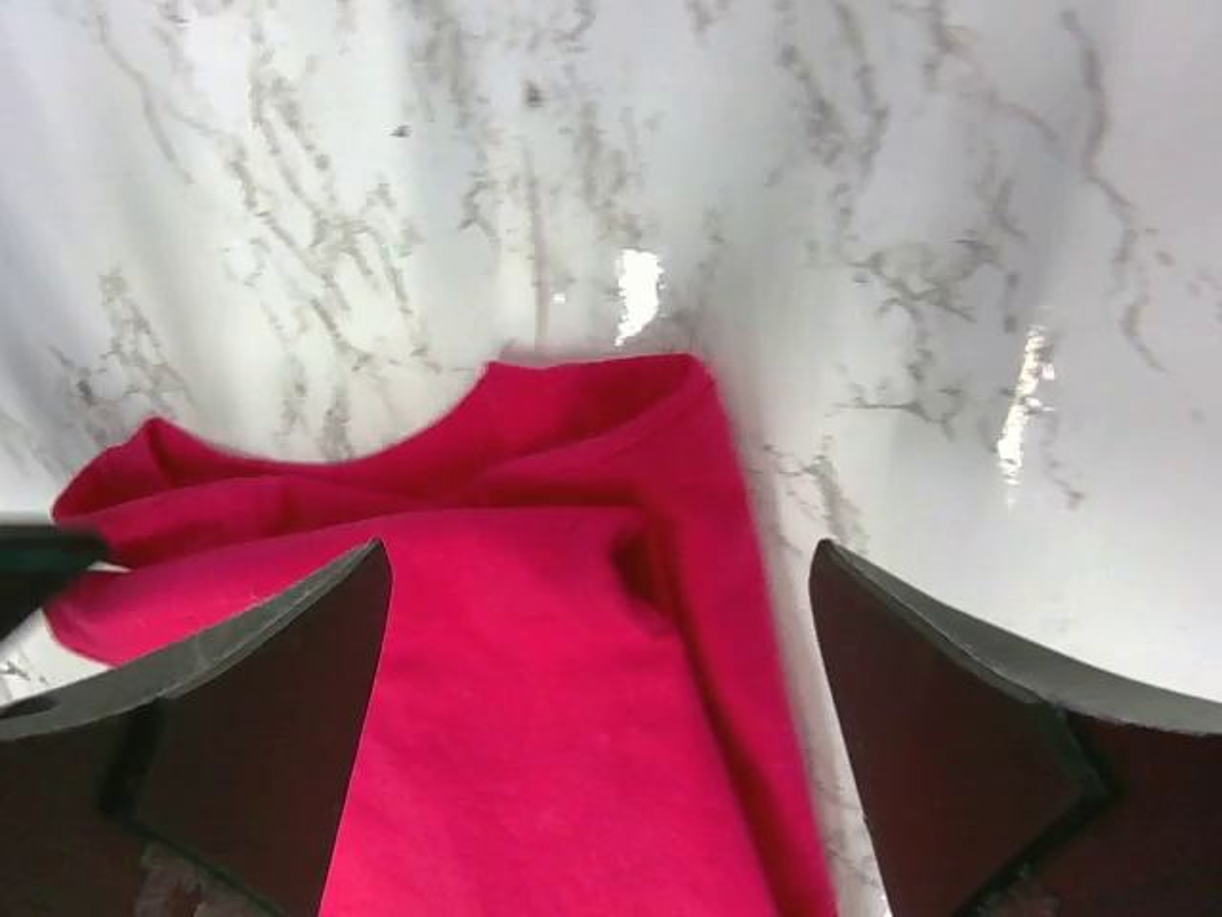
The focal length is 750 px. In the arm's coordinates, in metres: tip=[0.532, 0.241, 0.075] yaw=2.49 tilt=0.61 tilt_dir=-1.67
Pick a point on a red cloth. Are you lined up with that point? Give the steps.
Red cloth: at (579, 746)
Spot straight below the gripper: (648, 500)
Offset right in the picture ~ -0.019 m
Offset up in the picture ~ -0.079 m
Picture right, in the arm's axes = (cos(yaw), sin(yaw)) = (cos(2.49), sin(2.49)) = (-0.795, 0.606)
Picture up, in the arm's axes = (-sin(yaw), cos(yaw)) = (-0.606, -0.795)
Move = offset right * picture right + offset up * picture up = -0.019 * (-0.795, 0.606) + (-0.079) * (-0.606, -0.795) = (0.063, 0.051) m
Target = tip + move = (0.532, 0.241) + (0.063, 0.051) = (0.595, 0.292) m
Length of the move = sqrt(0.063**2 + 0.051**2) = 0.081 m
Lined up (within 0.02 m)? 0.081 >= 0.02, so no
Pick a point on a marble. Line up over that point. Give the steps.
Marble: at (927, 220)
Spot straight below the gripper: (648, 500)
Offset right in the picture ~ 0.056 m
Offset up in the picture ~ 0.064 m
Picture right, in the arm's axes = (cos(yaw), sin(yaw)) = (cos(2.49), sin(2.49)) = (-0.795, 0.606)
Picture up, in the arm's axes = (-sin(yaw), cos(yaw)) = (-0.606, -0.795)
Move = offset right * picture right + offset up * picture up = 0.056 * (-0.795, 0.606) + 0.064 * (-0.606, -0.795) = (-0.083, -0.017) m
Target = tip + move = (0.532, 0.241) + (-0.083, -0.017) = (0.449, 0.224) m
Length of the move = sqrt((-0.083)**2 + (-0.017)**2) = 0.085 m
Lined up to begin with (within 0.02 m)? 0.085 >= 0.02, so no
